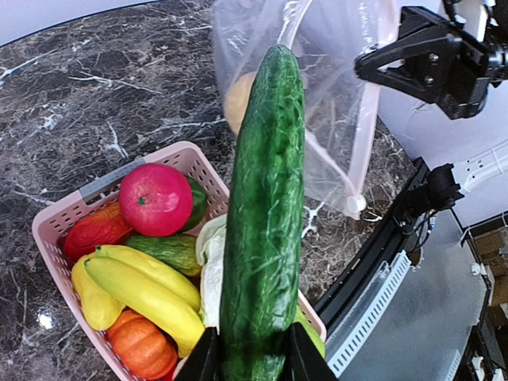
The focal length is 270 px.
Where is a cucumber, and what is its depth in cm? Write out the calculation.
Location: (266, 214)
Endpoints: (229, 211), (302, 216)
Span in pixels = √((302 - 229)² + (216 - 211)²) = 73 px
Physical span ≈ 2.6 cm
Depth = focal length × physical span / span in pixels = 270 × 2.6 / 73 = 9.6 cm
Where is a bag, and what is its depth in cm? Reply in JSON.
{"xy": [341, 119], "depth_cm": 21.2}
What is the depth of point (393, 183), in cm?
58.6
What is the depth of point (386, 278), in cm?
46.5
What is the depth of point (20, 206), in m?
0.272
